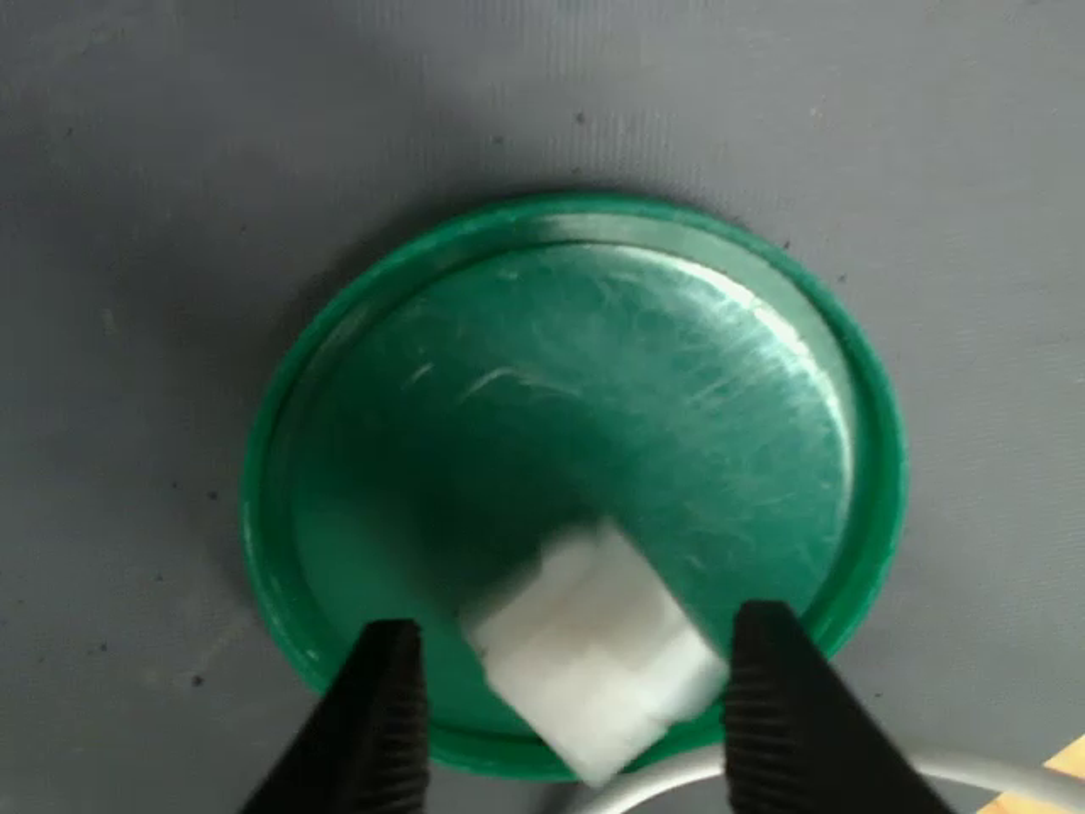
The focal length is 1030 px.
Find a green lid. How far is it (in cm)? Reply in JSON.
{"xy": [560, 373], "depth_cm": 13.3}
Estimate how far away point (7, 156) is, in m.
0.122
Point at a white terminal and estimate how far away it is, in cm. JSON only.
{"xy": [595, 653], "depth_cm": 13.9}
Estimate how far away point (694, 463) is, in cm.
13.9
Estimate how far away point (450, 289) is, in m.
0.128
